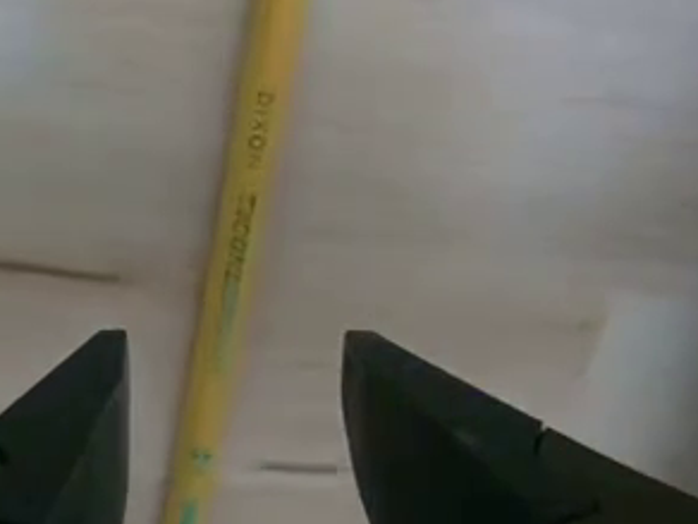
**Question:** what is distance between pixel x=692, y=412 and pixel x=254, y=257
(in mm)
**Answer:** approx. 92 millimetres

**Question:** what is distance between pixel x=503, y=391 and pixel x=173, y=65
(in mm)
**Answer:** approx. 84 millimetres

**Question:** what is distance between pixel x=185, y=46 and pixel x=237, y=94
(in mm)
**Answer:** approx. 11 millimetres

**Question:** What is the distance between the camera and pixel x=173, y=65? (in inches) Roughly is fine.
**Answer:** approx. 4 inches

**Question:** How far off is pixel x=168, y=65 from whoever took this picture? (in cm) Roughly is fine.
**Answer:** approx. 11 centimetres

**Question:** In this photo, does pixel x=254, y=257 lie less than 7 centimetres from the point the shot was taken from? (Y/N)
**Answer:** N

